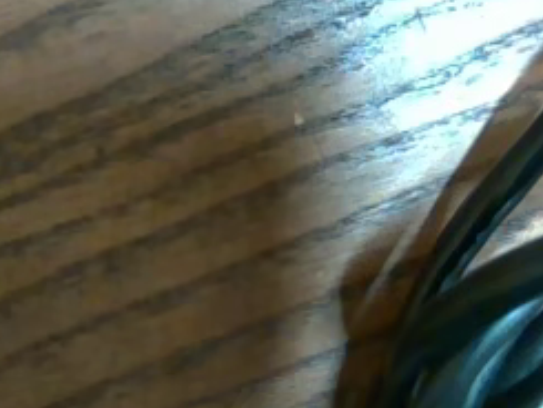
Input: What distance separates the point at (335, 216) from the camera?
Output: about 9.0 cm
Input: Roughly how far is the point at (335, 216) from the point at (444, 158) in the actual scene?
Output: about 1.5 cm
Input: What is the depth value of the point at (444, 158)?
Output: about 9.0 cm
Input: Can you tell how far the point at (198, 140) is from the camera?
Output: about 8.8 cm
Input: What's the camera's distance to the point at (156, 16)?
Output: about 8.6 cm
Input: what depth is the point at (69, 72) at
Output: about 8.6 cm
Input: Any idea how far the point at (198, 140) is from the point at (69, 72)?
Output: about 1.7 cm
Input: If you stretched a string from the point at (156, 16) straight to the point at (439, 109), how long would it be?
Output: about 3.5 cm
